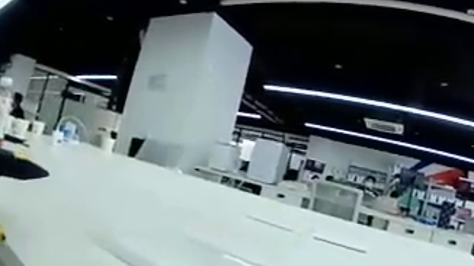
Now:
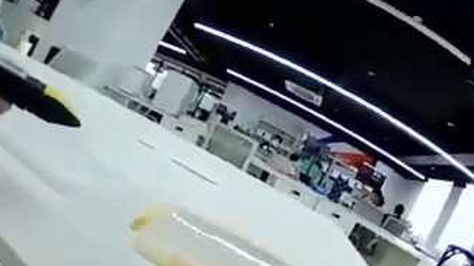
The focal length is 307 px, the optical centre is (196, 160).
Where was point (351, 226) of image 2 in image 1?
[469, 248]
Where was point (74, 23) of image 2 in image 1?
[148, 112]
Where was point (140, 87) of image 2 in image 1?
[231, 163]
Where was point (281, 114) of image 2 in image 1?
[367, 153]
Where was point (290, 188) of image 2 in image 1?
[402, 227]
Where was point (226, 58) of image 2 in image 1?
[302, 113]
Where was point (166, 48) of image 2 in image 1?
[244, 117]
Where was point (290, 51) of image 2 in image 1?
[360, 88]
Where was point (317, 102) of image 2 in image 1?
[399, 131]
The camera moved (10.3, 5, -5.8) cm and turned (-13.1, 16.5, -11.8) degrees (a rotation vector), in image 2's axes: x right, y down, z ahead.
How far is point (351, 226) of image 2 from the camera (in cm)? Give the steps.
Same point in image 1: (469, 248)
Lens distortion: too large to triangulate
Depth ≈ 242.1 cm
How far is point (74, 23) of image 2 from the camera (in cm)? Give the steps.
Same point in image 1: (148, 112)
Lens distortion: too large to triangulate
Depth ≈ 323.6 cm
